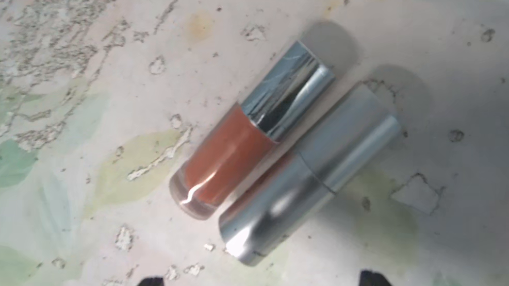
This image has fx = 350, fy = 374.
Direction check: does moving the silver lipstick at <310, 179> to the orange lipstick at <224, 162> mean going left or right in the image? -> Left
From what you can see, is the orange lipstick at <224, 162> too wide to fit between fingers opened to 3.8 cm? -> Nope
